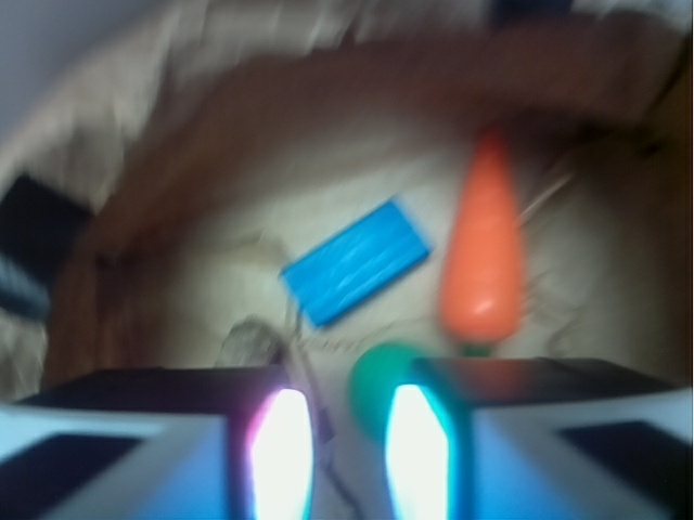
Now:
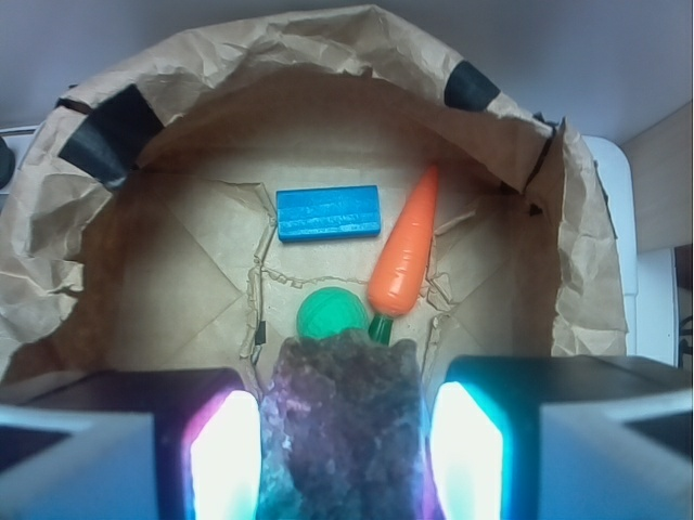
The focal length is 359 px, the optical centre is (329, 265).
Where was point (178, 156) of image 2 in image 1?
[158, 232]
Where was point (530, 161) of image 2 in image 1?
[672, 69]
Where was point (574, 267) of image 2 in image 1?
out of view
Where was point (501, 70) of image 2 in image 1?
out of view
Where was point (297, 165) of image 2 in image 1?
[304, 193]
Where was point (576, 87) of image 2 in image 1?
out of view
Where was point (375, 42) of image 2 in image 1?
out of view
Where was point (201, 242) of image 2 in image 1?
[215, 329]
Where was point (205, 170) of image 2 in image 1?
[195, 238]
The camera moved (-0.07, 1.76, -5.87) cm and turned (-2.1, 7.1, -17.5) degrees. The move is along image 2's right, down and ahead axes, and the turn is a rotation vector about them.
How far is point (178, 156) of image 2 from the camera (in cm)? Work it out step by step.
In image 1: (158, 232)
Lens distortion: small
Corrected for the turn = (158, 232) rotated by (2.1, -7.1, 17.5) degrees = (121, 155)
Parallax in x = 121 - 178 = -57 px
Pixels from centre = 121 - 329 = -208 px
Depth = (focal length * move right - pixels from centre * move ahead) / parallax = (359 * (-0.07) - (-208) * (-5.87)) / (-57) = (-25.13 - 1220.96) / (-57) = -1246.09 / (-57) = 21.9 cm
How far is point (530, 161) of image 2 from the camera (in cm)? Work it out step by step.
In image 1: (672, 69)
Lens distortion: too large to triangulate
Depth ≈ 13.5 cm
